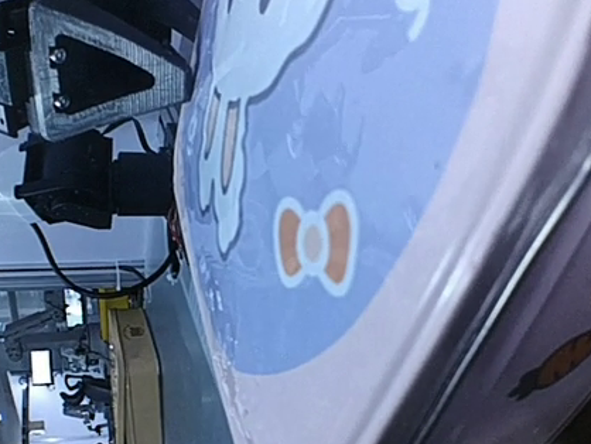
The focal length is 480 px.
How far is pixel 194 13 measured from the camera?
209 mm

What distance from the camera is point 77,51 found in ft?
0.603

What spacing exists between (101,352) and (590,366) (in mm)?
1389

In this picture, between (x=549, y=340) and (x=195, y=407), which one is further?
(x=195, y=407)

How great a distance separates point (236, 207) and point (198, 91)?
0.239 feet

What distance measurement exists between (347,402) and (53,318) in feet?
4.383

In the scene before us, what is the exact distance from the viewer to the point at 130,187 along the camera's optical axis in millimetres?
429

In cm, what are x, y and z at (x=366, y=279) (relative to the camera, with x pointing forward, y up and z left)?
(6.4, -0.8, -1.0)

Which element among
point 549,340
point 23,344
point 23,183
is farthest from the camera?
point 23,344

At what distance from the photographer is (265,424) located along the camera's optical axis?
0.092 meters

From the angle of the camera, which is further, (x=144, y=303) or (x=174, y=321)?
(x=144, y=303)

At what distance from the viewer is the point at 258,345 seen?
3.88 inches

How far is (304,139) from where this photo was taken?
0.083 metres

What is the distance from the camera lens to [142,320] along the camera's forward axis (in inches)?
28.62

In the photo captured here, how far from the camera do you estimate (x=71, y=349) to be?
4.102 ft

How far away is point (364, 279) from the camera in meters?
0.064

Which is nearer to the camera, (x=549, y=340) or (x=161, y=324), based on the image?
(x=549, y=340)

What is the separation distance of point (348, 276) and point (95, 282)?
724 millimetres

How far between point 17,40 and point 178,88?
8.4cm

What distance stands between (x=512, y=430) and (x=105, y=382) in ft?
10.423

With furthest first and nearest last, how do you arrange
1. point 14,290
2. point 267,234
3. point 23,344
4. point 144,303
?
point 23,344 → point 144,303 → point 14,290 → point 267,234

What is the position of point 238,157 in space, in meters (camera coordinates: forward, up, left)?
(0.114, 0.015, 0.014)

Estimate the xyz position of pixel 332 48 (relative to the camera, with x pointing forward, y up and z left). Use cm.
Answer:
(7.5, 2.8, -0.6)
